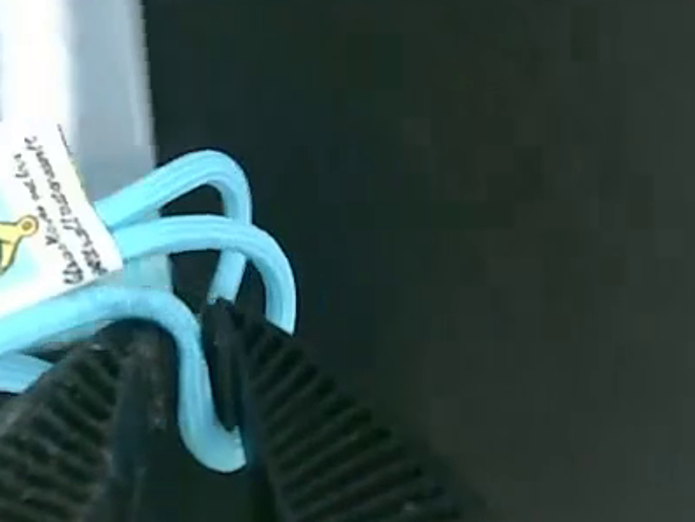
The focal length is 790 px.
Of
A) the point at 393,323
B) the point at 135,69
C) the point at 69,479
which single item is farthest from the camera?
the point at 393,323

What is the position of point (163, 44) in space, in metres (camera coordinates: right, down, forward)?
(-0.042, -0.049, 0.176)

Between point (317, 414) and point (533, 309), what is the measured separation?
17.7 centimetres

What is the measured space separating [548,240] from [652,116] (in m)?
0.063

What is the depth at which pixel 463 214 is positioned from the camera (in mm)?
248

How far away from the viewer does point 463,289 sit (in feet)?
0.827

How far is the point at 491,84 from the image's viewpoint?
0.819ft

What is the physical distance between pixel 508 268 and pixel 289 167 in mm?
94

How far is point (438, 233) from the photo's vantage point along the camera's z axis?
24.2 cm

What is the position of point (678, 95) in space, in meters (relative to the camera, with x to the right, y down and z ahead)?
(0.117, -0.060, 0.298)

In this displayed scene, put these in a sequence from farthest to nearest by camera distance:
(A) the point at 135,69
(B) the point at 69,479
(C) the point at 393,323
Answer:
(C) the point at 393,323, (A) the point at 135,69, (B) the point at 69,479

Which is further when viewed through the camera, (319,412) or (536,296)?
(536,296)

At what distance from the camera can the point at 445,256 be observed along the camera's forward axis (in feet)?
0.806

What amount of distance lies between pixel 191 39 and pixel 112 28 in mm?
20

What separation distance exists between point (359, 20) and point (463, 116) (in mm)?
48

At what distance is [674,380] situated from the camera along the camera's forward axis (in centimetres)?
30.0

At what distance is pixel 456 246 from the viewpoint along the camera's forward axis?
24.8 centimetres

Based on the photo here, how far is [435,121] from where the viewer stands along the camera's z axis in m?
0.236

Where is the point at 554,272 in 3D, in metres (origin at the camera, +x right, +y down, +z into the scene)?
(0.068, 0.003, 0.274)

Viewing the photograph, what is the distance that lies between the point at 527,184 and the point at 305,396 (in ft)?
0.567

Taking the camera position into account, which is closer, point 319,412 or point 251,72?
point 319,412

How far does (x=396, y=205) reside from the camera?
23.0 centimetres

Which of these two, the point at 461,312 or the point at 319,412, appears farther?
the point at 461,312
